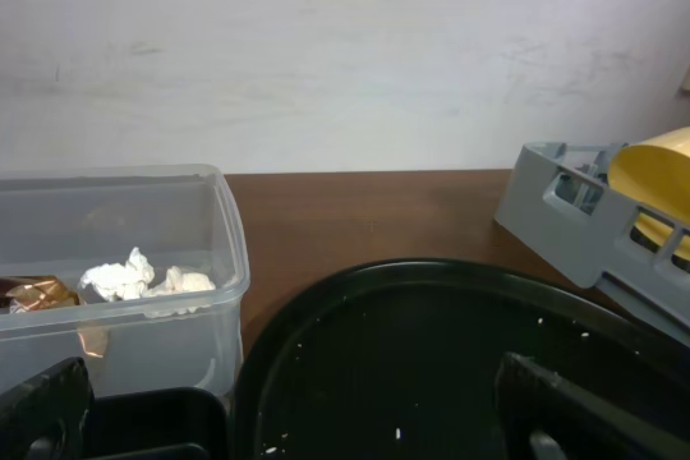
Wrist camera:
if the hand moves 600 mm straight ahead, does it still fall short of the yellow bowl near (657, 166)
Nope
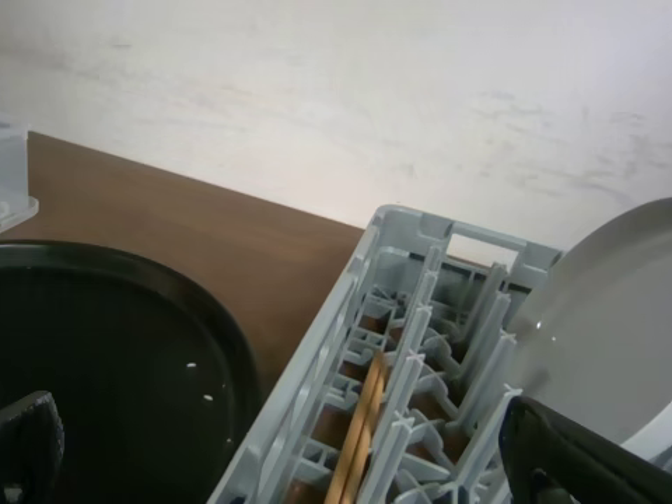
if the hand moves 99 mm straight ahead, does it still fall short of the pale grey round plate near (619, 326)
Yep
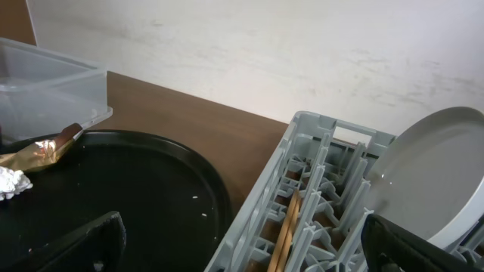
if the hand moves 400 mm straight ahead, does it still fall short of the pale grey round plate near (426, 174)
Nope
